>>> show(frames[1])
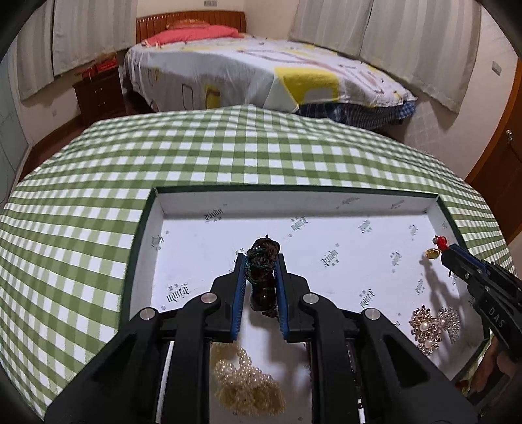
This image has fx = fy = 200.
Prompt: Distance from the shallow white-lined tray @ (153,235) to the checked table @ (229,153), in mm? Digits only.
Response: 137

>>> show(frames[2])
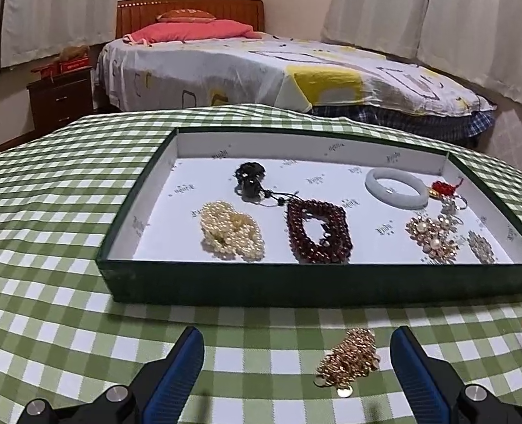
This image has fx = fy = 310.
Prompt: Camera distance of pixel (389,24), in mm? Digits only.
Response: 1546

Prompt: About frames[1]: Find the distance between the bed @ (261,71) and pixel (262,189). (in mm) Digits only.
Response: 325

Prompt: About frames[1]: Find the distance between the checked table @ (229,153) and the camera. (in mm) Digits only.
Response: 237

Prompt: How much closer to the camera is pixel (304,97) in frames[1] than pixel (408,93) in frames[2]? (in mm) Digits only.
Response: 405

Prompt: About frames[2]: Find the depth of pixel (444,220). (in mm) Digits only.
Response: 219

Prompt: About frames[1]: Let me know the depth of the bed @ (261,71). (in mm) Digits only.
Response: 344

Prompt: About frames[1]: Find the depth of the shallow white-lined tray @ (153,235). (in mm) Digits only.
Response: 144

